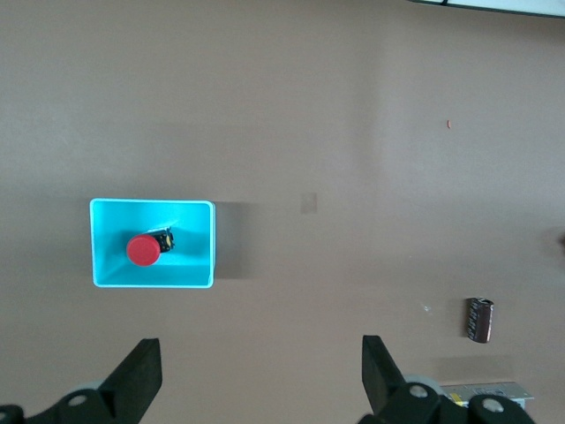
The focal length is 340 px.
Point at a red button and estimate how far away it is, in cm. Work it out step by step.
Pixel: (144, 251)
Edge pixels: (132, 238), (155, 261)
Apparent size = √((155 - 132)² + (261 - 238)²) = 33 px
Actual size ≈ 3.8 cm
Depth = focal length · actual size / apparent size = 340 · 3.8 / 33 = 39.2 cm
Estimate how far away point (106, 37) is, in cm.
44.4
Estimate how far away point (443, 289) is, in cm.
52.1
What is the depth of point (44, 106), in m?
0.45
